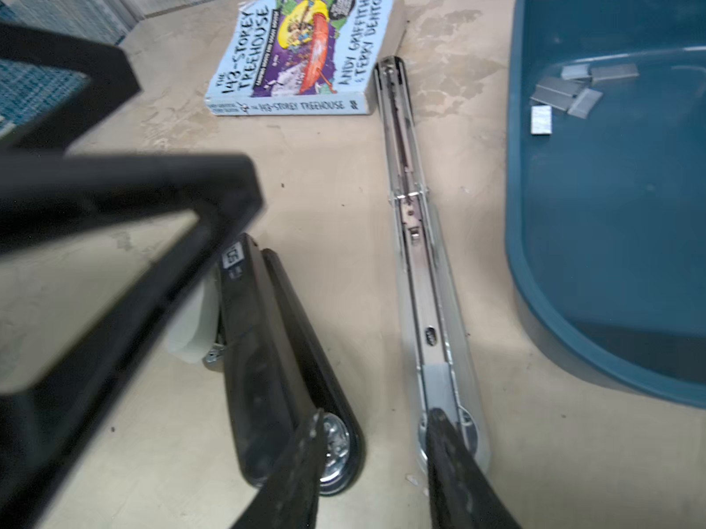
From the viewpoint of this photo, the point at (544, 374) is 14.3 cm away.
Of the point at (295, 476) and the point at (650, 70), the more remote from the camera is the point at (650, 70).
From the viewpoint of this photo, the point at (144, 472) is 19.2 cm away.
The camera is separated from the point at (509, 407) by 14.2 cm.
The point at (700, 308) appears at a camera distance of 13.0 cm.
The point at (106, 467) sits 20.3 cm from the camera.
